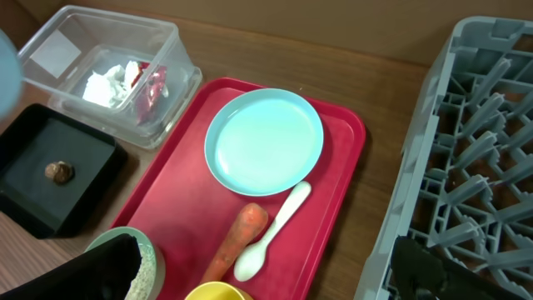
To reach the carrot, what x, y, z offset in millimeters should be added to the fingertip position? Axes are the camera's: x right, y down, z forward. (-16, 57, 247)
